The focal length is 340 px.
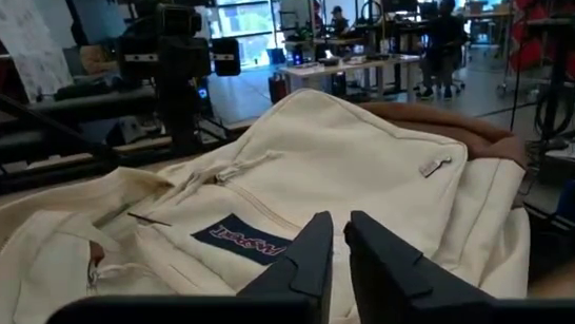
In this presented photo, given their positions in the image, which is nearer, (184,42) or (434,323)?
(434,323)

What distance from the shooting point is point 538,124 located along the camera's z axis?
7.940ft

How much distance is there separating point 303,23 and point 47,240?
4789mm

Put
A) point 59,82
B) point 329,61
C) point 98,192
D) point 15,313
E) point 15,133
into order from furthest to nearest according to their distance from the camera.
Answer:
point 329,61 > point 59,82 > point 15,133 > point 98,192 > point 15,313

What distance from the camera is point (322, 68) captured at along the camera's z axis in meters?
3.223

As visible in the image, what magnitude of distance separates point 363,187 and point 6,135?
3.907 ft

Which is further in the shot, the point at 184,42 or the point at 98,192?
the point at 184,42

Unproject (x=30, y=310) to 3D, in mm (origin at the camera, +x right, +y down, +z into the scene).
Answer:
(-164, 95, 224)

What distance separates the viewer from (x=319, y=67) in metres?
3.310

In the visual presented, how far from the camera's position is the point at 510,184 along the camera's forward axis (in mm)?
298

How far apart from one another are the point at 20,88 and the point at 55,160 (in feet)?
5.445

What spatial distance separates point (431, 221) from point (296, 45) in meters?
4.669

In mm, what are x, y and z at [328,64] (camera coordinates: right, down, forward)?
(406, -957, 3389)

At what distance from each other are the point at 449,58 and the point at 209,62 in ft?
15.025

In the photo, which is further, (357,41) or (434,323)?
(357,41)

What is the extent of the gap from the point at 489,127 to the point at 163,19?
1.607 feet

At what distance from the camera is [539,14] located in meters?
2.288

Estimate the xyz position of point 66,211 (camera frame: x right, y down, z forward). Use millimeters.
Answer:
(-174, 39, 278)

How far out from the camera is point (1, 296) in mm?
219

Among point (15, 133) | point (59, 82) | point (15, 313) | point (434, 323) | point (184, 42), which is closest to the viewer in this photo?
point (434, 323)

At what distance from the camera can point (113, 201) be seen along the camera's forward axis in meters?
0.340

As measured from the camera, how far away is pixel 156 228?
0.321 m

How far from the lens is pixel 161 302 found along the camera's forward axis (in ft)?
0.116
